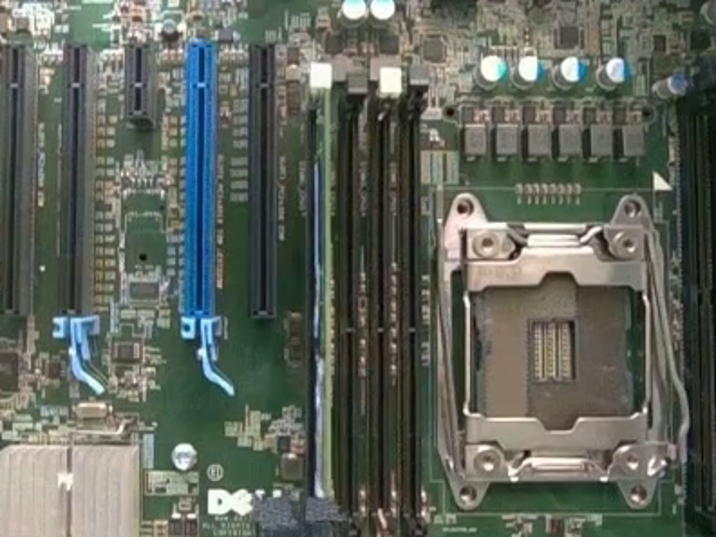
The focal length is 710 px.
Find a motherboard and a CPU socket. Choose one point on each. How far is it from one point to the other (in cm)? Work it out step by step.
Motherboard: at (357, 207), depth ≈ 23.7 cm
CPU socket: at (554, 384), depth ≈ 23.3 cm
Gap in the image plane ≈ 8.7 cm
Depth gap = 23.7 - 23.3 = 0.4 cm
Distance = sqrt(gap in the image plane^2 + depth gap^2) = sqrt(8.7^2 + 0.4^2) = 8.7 cm
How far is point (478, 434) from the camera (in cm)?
23.0
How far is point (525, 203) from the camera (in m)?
0.239
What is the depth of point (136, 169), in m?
0.241
